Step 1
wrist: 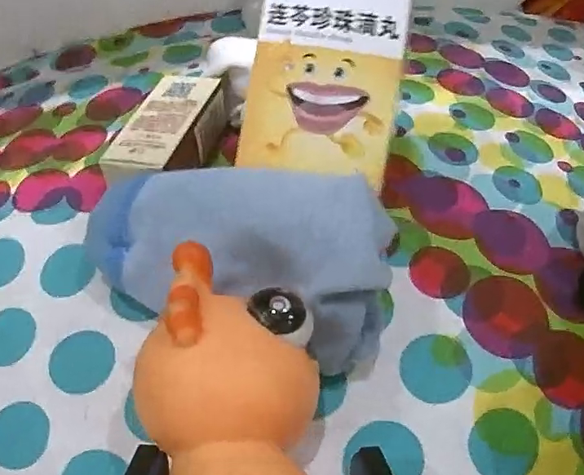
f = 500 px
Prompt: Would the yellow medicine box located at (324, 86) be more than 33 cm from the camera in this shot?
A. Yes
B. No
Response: B

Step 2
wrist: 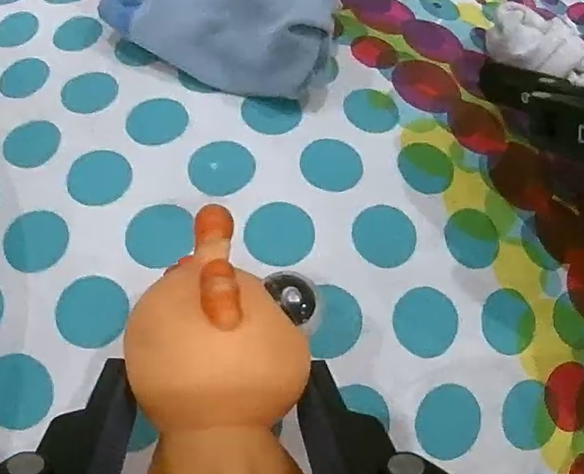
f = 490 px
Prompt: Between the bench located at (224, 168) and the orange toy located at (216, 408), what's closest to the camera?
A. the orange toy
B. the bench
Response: A

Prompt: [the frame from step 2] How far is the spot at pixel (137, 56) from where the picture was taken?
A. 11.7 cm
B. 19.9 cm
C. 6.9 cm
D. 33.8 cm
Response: B

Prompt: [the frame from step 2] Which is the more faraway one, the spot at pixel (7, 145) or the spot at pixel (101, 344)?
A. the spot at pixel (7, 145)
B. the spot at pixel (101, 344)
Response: A

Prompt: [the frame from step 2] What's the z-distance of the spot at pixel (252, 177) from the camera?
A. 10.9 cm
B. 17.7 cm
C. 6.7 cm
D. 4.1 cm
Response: B

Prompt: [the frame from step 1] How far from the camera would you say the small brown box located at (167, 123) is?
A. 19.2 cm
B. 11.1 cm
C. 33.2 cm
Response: A

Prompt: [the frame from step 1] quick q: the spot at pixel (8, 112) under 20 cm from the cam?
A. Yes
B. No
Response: B

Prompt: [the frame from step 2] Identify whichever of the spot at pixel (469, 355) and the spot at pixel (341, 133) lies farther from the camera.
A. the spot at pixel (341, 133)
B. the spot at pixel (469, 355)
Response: A

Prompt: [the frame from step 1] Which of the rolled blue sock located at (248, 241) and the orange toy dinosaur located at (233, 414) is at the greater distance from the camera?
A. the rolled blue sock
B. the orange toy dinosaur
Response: A

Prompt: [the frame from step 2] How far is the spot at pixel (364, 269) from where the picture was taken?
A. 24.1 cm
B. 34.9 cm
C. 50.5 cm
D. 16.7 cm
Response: D

